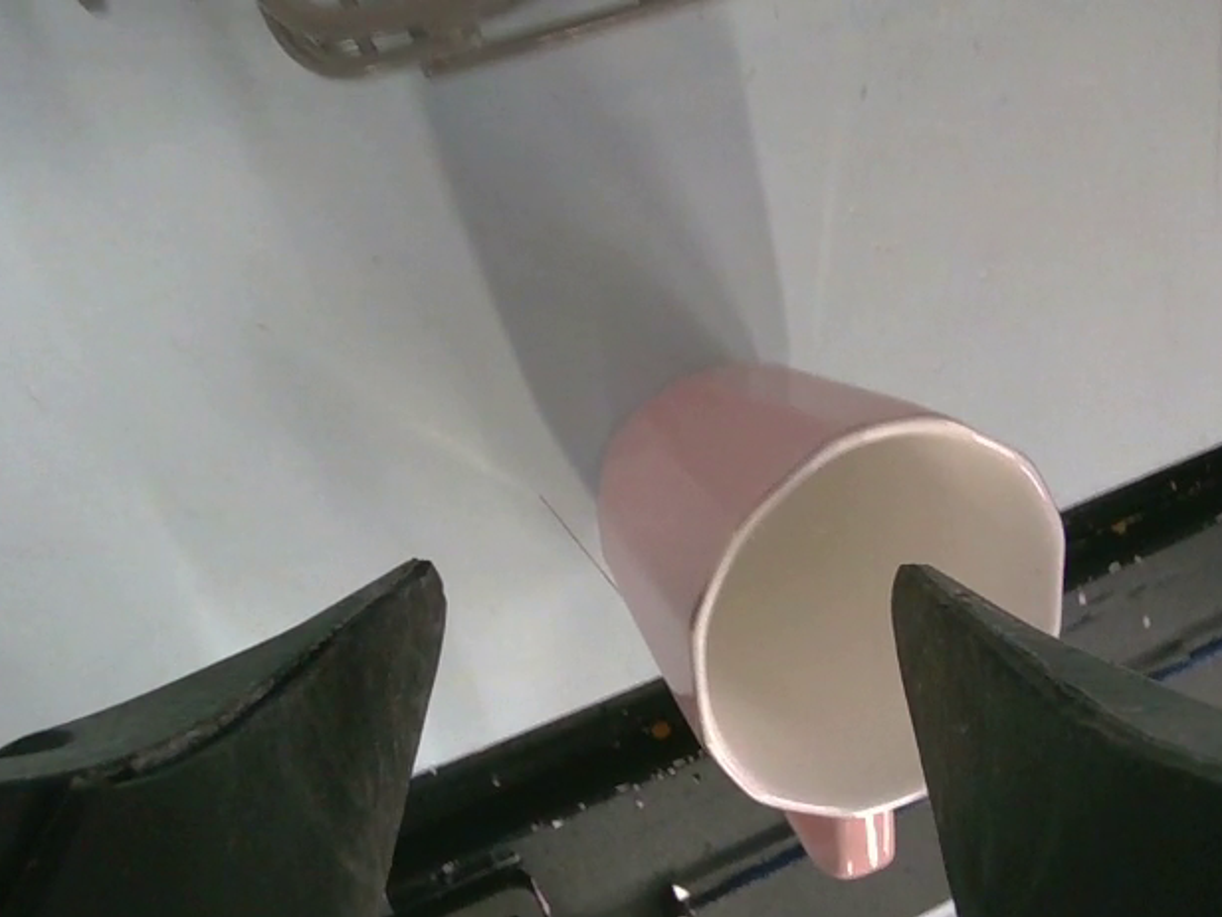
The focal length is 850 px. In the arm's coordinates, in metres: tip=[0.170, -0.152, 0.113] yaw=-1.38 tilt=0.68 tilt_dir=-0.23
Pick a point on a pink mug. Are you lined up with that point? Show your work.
Pink mug: at (862, 496)
Where the gripper would land if it went straight down: (548, 443)
Offset right in the picture ~ 0.069 m
Offset up in the picture ~ -0.005 m
Picture right, in the arm's axes = (cos(yaw), sin(yaw)) = (cos(-1.38), sin(-1.38)) = (0.190, -0.982)
Picture up, in the arm's axes = (-sin(yaw), cos(yaw)) = (0.982, 0.190)
Move = offset right * picture right + offset up * picture up = 0.069 * (0.190, -0.982) + (-0.005) * (0.982, 0.190) = (0.008, -0.069) m
New position = tip + move = (0.170, -0.152) + (0.008, -0.069) = (0.178, -0.221) m
Distance to move = sqrt(0.008**2 + (-0.069)**2) = 0.069 m
Lined up (within 0.02 m)? 0.069 >= 0.02, so no
